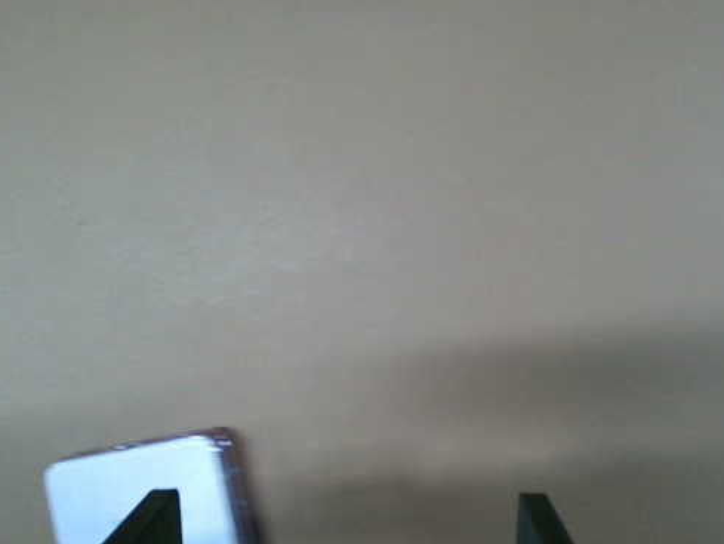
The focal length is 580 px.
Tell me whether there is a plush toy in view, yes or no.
No, there isn't one.

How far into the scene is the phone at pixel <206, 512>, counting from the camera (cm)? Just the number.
22.2

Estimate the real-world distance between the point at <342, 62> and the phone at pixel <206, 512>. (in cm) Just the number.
18.8

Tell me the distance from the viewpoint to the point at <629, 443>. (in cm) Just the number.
21.6

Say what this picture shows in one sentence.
It shows a mostly bare beige-grey surface with a pale, round-cornered, phone-like object partly in view at the bottom left and two dark gripper tips at the bottom edge.

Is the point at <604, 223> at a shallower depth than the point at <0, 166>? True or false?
true

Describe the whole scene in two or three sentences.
A plain beige-grey surface fills most of the view, with a soft sheen on the left and blurry shadows at the lower right. At the bottom left is part of a flat, pale object with rounded corners and a dark, shiny edge, resembling a phone. Two dark gripper tips poke in along the bottom edge, one of them in front of the pale object.

